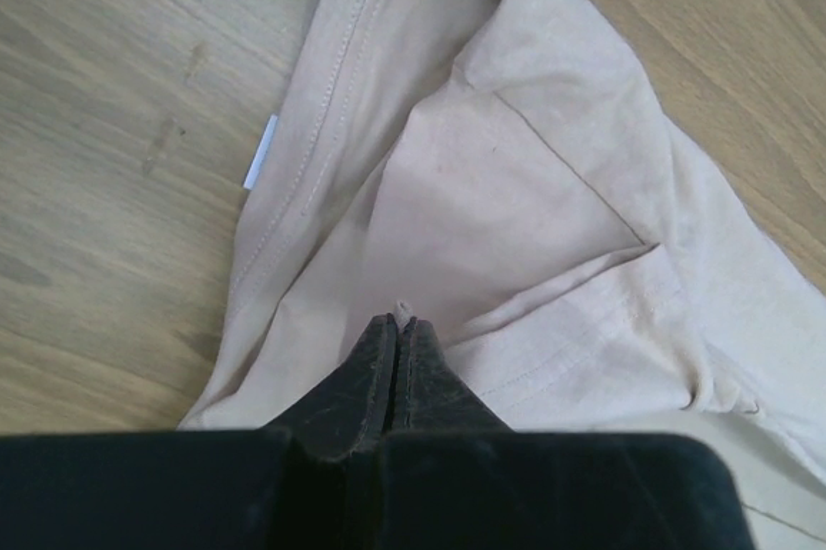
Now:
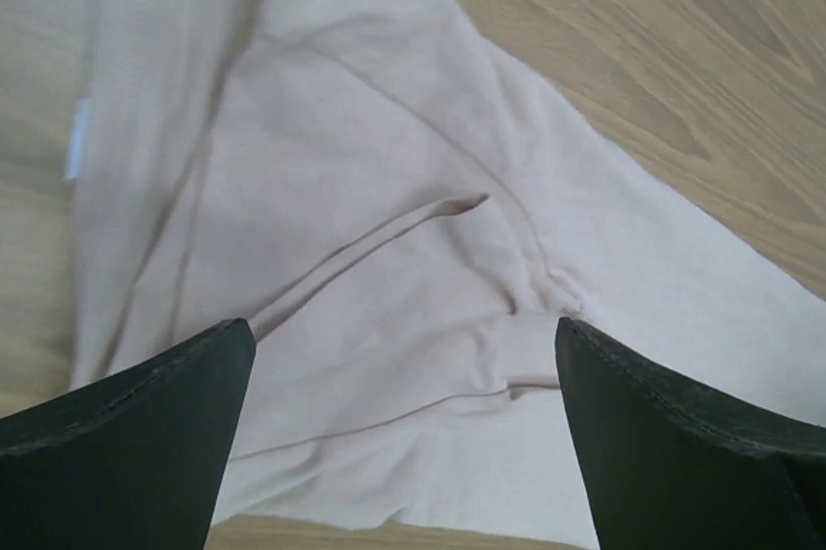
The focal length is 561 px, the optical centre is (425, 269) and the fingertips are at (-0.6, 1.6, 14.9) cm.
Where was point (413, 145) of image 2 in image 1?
[575, 208]
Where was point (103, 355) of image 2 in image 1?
[242, 361]
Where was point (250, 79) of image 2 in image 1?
[434, 119]
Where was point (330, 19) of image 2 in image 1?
[527, 74]
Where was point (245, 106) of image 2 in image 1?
[423, 144]
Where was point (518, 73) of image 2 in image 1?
[690, 154]
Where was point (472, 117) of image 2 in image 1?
[638, 191]
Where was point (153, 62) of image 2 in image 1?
[346, 90]
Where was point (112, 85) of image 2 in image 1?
[303, 105]
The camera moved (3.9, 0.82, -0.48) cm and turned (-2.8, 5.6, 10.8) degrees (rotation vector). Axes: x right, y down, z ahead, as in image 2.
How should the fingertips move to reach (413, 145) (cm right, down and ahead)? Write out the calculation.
In image 1: (575, 208)
Lens distortion: small
Without the rotation = (575, 208) rotated by (2.8, -5.6, -10.8) degrees = (502, 160)
Parallax in x = 502 - 413 = 89 px
Pixels from centre = 502 - 425 = 77 px
Depth = (focal length · move right - pixels from centre · move ahead) / parallax = (561 · 3.9 - 77 · (-0.48)) / 89 = (2187.9 - (-36.96)) / 89 = 2224.86 / 89 = 25.0 cm
Right of the camera = (x - centre x) · depth / focal length = (413 - 425) · 25.0 / 561 = -0.5 cm
Down from the camera = (y - centre y) · depth / focal length = (145 - 269) · 25.0 / 561 = -5.5 cm
Offset = (right, down, depth) - fingertips = (-0.5, -5.5, 25.0) - (-0.6, 1.6, 14.9) = (0.1, -7.1, 10.1) cm
Would closing now pinch that exact spot? no
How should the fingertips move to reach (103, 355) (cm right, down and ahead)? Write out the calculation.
In image 1: (242, 361)
Lens distortion: small
Without the rotation = (242, 361) rotated by (2.8, -5.6, -10.8) degrees = (200, 375)
Parallax in x = 200 - 103 = 97 px
Pixels from centre = 200 - 425 = -225 px
Depth = (focal length · move right - pixels from centre · move ahead) / parallax = (561 · 3.9 - (-225) · (-0.48)) / 97 = (2187.9 - 108) / 97 = 2079.9 / 97 = 21.4 cm
Right of the camera = (x - centre x) · depth / focal length = (103 - 425) · 21.4 / 561 = -12.3 cm
Down from the camera = (y - centre y) · depth / focal length = (355 - 269) · 21.4 / 561 = 3.3 cm
Offset = (right, down, depth) - fingertips = (-12.3, 3.3, 21.4) - (-0.6, 1.6, 14.9) = (-11.7, 1.7, 6.5) cm
Would closing now pinch that exact spot? no
